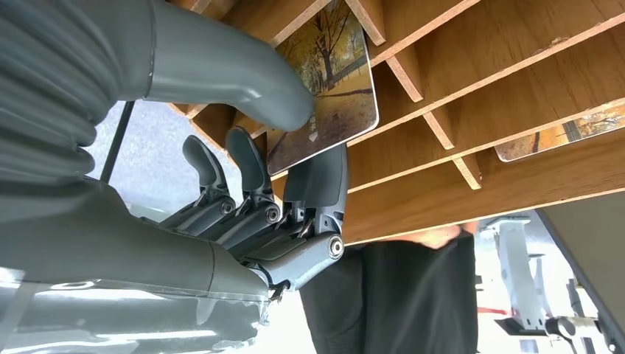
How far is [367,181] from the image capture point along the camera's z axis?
152 mm

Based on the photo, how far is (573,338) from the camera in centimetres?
130.3

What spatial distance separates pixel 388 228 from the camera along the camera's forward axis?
162mm

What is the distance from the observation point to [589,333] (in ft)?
4.246

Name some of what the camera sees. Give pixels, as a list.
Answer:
- wooden card rack (479, 96)
